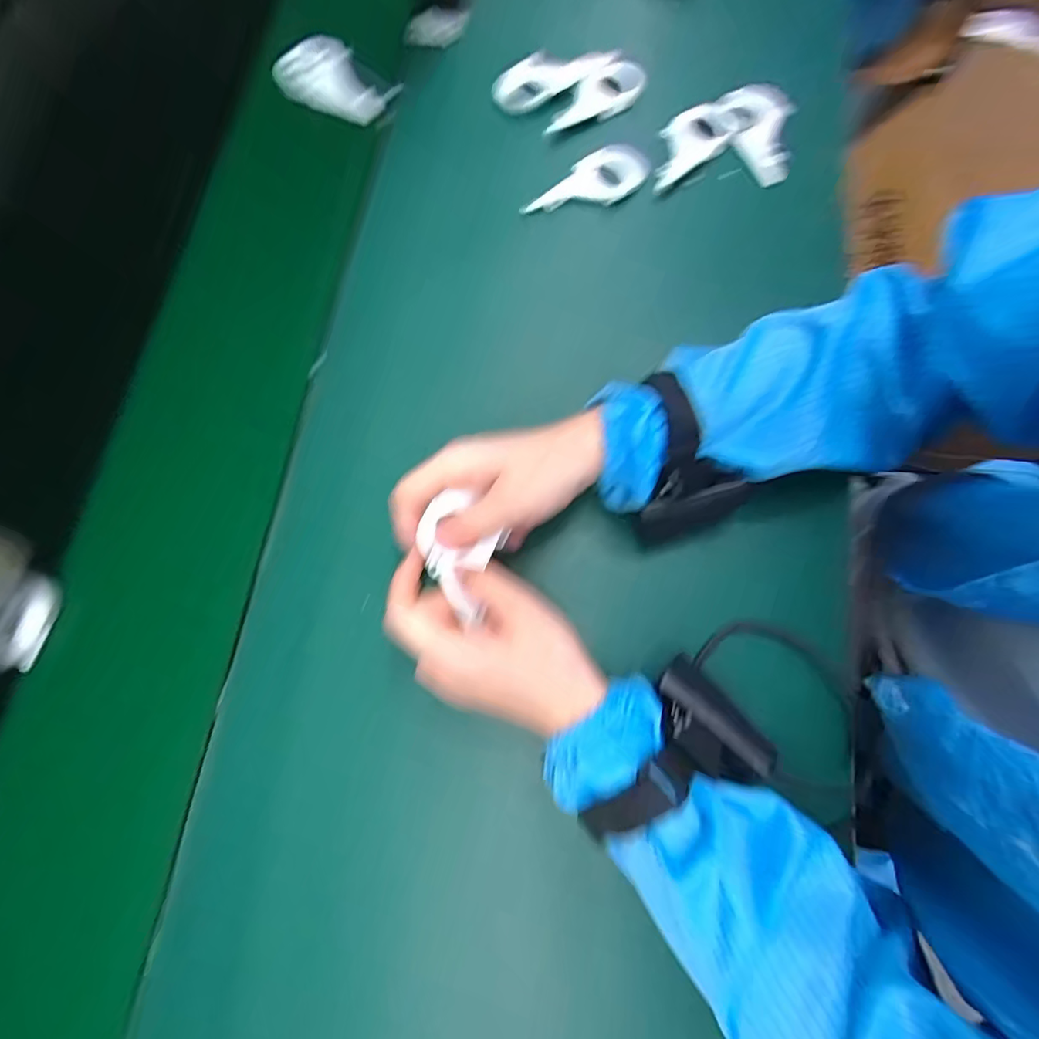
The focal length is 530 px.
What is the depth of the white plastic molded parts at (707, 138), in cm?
43.6
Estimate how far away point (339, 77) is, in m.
0.431
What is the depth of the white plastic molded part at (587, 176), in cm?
41.9
